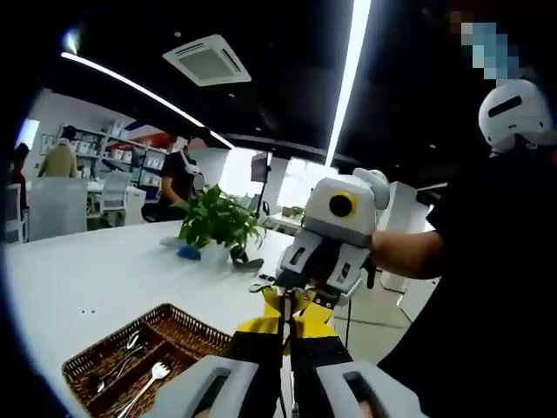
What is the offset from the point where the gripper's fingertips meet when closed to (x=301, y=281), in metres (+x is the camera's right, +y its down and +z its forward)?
(0.013, -0.002, 0.035)

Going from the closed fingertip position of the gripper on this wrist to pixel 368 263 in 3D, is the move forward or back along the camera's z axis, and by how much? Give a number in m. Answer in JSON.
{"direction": "forward", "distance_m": 0.062}

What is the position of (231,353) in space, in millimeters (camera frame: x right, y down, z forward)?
(-24, 52, 60)

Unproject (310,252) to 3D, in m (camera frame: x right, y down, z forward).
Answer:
(0.021, 0.026, 0.184)

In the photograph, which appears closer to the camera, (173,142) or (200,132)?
(200,132)

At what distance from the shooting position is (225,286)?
2.068 ft

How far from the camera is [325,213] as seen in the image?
0.185 meters

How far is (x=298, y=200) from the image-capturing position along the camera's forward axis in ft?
18.220

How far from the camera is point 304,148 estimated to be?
4.732 metres

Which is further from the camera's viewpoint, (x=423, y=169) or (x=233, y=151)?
(x=233, y=151)

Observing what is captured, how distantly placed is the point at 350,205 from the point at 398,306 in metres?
3.011

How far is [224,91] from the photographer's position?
261.9cm

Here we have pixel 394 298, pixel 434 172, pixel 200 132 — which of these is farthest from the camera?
pixel 434 172

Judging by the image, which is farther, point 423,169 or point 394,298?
point 423,169

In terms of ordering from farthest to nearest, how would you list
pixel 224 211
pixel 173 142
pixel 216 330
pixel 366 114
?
pixel 173 142 → pixel 366 114 → pixel 224 211 → pixel 216 330

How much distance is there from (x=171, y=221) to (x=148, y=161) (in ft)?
14.751

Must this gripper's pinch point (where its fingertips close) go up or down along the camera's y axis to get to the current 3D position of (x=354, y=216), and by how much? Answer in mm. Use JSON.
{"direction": "up", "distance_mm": 61}

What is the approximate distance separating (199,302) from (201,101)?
4.287 meters

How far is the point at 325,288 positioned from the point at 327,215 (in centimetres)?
7.3

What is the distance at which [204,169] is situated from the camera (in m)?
5.707

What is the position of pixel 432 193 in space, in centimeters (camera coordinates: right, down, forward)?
(411.8, -97.2, 406.1)

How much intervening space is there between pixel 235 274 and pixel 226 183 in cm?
541.6

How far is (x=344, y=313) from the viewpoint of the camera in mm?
1940

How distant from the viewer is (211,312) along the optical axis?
45.5 centimetres

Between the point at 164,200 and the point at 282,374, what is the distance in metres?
1.495

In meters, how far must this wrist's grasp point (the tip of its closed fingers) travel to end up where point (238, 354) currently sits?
0.067

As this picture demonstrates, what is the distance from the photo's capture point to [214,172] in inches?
222.57
